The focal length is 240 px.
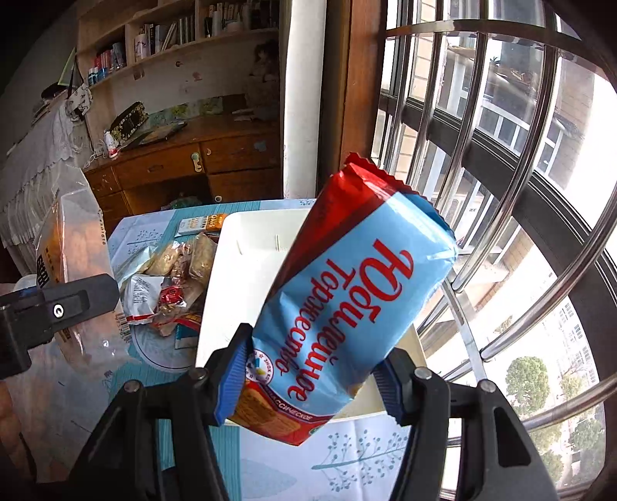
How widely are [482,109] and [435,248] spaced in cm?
31.6

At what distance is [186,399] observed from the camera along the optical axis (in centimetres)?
5.9

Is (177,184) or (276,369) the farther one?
(177,184)

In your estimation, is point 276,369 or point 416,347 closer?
point 276,369

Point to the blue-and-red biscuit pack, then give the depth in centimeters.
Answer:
(347, 301), 8.3 centimeters

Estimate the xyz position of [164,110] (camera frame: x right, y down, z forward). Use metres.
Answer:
(-0.901, -0.968, 1.027)

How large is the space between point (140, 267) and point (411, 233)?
1.355ft

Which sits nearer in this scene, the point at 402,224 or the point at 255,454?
the point at 402,224

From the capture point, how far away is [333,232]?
0.263ft

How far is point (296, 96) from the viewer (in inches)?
20.44

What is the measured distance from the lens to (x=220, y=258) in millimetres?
319

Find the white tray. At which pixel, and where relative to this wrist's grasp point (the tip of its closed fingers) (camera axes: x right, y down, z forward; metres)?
[246,239], offset (-0.113, -0.083, 0.284)

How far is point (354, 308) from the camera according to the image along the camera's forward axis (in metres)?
0.083

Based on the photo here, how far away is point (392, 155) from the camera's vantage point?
496 millimetres

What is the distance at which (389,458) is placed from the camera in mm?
208

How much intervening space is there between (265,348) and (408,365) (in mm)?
60

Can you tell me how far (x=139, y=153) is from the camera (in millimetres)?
762

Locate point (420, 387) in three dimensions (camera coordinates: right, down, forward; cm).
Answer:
(3.9, 4.2, 6.7)

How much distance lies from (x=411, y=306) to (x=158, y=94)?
5.480 ft
